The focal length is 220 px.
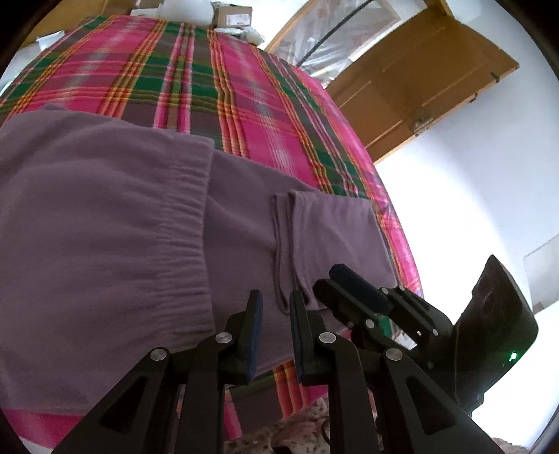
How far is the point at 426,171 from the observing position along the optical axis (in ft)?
4.042

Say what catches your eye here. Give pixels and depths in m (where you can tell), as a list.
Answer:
- wooden door (419,77)
- elastic waistband (188,244): 0.111 m

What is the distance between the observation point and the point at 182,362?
0.066 metres

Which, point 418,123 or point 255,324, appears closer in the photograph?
point 255,324

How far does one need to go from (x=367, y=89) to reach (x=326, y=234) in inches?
71.02

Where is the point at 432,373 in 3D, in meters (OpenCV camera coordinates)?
(0.105, 0.092, 0.096)

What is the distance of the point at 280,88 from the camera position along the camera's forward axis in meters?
0.358

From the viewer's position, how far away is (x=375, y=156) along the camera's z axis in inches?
52.15

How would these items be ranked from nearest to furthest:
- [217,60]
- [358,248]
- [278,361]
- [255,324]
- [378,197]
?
1. [255,324]
2. [278,361]
3. [358,248]
4. [217,60]
5. [378,197]

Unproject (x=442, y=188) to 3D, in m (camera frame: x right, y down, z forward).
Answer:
(1.147, -0.348, 1.140)

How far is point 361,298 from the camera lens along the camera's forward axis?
158 mm

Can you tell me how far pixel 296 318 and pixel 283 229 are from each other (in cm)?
9.3

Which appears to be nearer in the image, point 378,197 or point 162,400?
point 162,400

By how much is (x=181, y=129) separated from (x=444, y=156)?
163.3 centimetres

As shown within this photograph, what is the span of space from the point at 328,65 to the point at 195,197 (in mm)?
2189

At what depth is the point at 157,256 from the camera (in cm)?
9.9

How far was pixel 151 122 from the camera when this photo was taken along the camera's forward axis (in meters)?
0.158

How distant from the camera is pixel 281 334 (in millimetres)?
148
